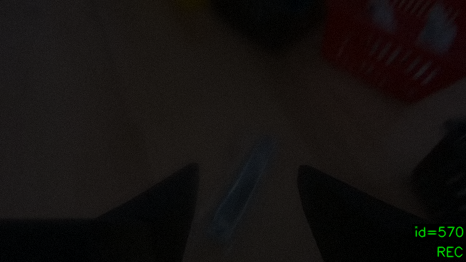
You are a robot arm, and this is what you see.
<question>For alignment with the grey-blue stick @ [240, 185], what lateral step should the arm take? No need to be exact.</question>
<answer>5 millimeters to the left</answer>
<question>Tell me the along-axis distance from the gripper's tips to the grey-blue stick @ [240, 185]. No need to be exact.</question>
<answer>31 millimeters</answer>
